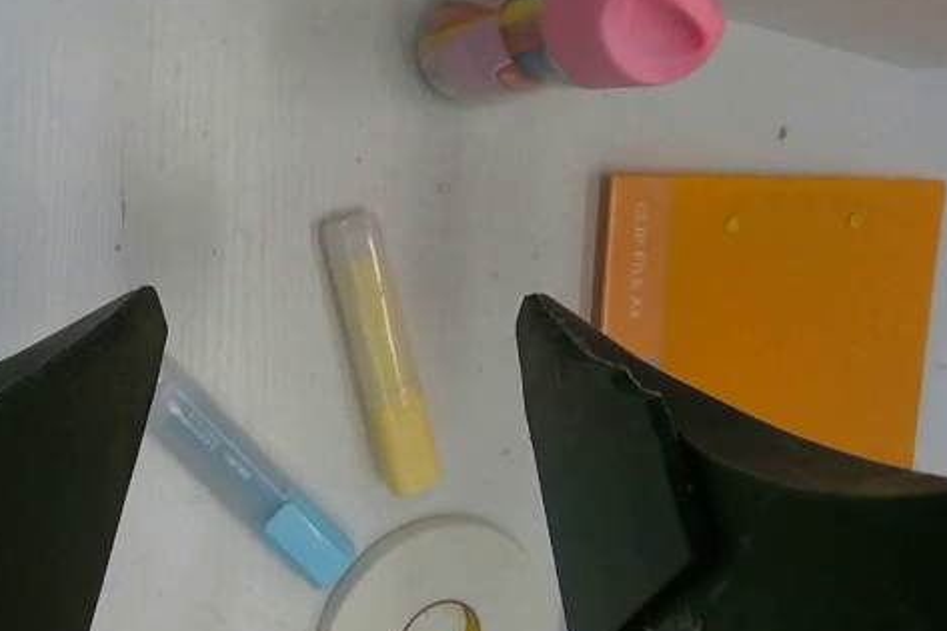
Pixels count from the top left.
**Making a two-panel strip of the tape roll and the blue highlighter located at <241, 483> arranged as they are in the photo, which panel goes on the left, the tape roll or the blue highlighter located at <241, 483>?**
the blue highlighter

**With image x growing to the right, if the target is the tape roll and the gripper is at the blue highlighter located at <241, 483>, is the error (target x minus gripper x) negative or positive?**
positive

